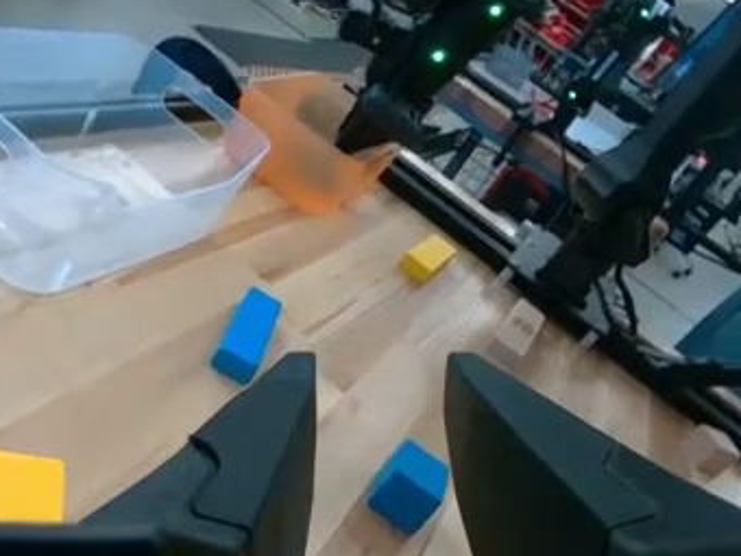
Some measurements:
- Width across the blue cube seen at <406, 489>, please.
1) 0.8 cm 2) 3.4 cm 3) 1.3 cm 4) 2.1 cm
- 2)
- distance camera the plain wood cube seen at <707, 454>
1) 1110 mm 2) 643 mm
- 2)
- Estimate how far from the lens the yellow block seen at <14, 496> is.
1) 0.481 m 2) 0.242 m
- 2)
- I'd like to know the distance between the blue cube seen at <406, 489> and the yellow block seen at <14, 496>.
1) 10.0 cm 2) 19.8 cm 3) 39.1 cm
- 2)
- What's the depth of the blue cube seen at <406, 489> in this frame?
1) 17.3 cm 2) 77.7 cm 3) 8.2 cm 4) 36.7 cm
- 4)
